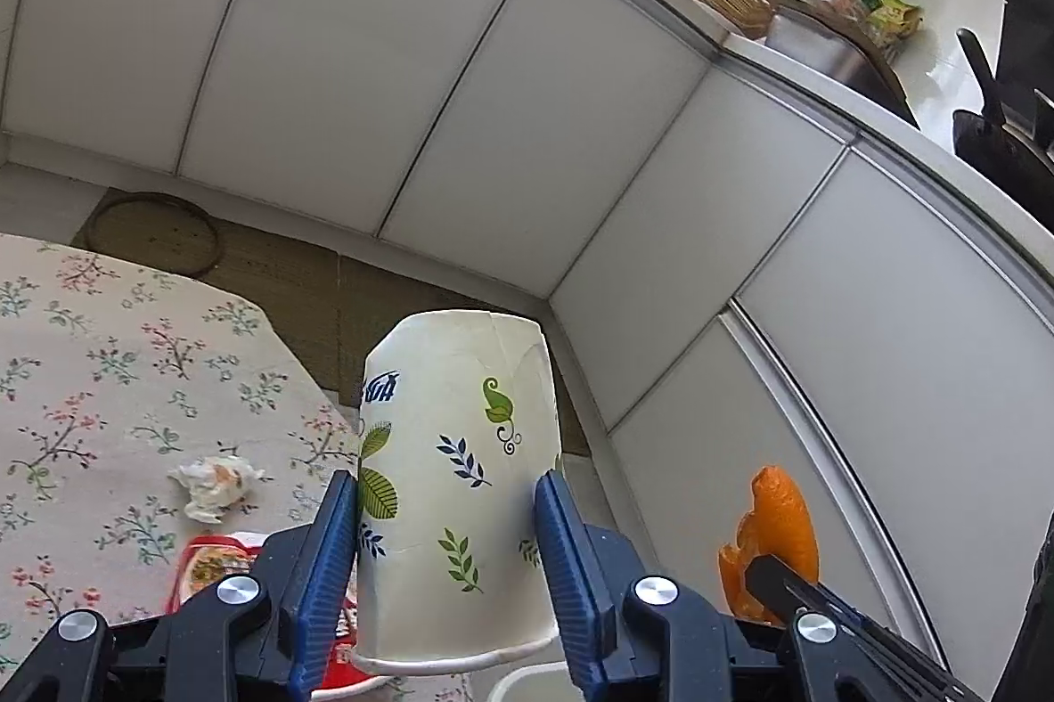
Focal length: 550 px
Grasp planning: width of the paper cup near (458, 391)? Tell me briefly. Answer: Something like 0.037 m.
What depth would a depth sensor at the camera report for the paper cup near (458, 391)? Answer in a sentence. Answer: I'd say 0.116 m.
